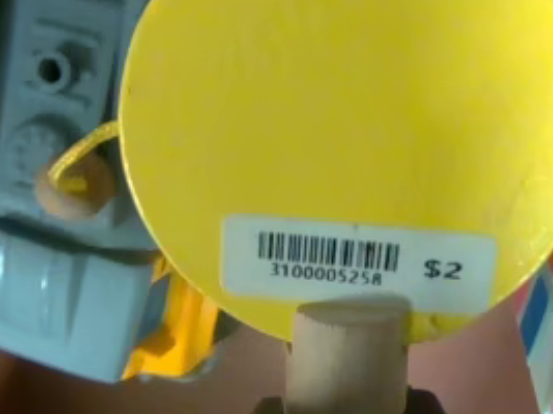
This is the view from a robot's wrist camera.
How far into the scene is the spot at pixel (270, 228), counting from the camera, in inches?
3.0
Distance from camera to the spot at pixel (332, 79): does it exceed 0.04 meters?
yes
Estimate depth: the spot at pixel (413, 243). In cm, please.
7.5
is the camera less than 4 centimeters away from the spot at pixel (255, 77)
no
